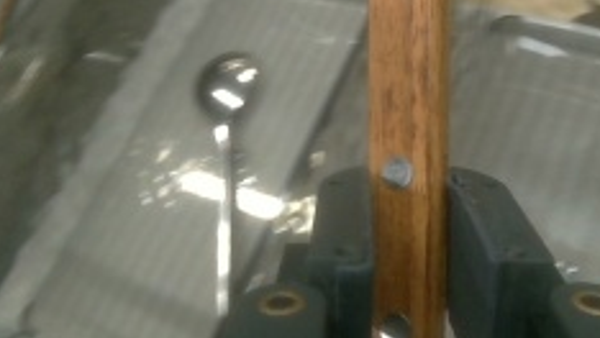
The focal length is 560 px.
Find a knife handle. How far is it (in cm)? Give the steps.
Location: (406, 111)
Edges: (370, 128), (447, 128)
Apparent size = 447 − 370 = 77 px
Real size ≈ 1.2 cm
Distance from the camera = focal length × real size ÷ apparent size = 560 × 1.2 ÷ 77 = 8.7 cm
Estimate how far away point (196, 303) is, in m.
0.28
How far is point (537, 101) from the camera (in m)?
0.28
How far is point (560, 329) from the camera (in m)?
0.06
